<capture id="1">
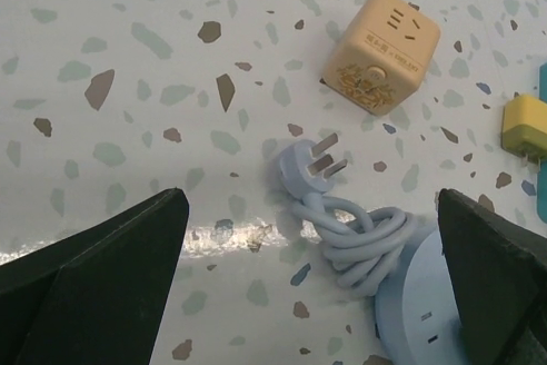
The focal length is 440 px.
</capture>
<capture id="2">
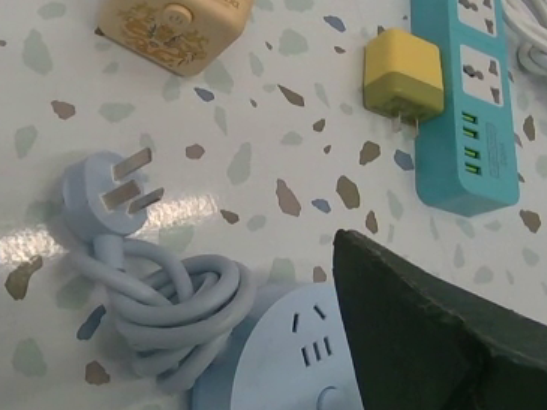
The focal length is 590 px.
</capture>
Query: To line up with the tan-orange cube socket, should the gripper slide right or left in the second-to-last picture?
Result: right
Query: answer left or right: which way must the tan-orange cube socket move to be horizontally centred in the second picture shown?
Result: right
